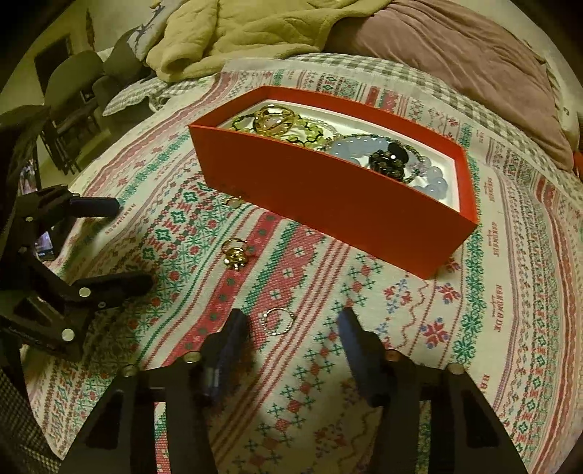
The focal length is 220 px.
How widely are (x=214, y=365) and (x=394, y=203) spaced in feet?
0.340

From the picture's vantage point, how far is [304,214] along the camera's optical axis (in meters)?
0.135

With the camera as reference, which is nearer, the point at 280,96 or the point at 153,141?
the point at 280,96

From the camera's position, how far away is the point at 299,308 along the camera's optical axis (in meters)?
0.118

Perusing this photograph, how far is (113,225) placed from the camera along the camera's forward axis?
0.154 metres

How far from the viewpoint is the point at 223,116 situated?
14.0 cm

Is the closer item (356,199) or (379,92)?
(356,199)

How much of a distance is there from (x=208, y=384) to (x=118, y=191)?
221 millimetres

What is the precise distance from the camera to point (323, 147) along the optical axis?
5.15 inches

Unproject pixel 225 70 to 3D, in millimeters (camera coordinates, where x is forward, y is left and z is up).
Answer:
(314, 132, 367)

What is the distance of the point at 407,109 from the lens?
236 mm

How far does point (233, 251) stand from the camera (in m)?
0.133

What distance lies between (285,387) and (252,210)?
111mm

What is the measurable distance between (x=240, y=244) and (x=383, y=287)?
0.294ft

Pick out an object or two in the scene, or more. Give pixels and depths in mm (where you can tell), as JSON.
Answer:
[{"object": "thin studded ring", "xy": [278, 321]}, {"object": "small ring", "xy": [233, 201]}, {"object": "mauve pillow", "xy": [456, 55]}, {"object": "red box", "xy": [328, 197], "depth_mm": 116}, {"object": "gold ring", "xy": [236, 252]}]

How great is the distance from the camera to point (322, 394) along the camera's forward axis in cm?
9.3

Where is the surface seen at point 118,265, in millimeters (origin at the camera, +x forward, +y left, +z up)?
(128, 127, -6)

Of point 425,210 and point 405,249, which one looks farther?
point 405,249
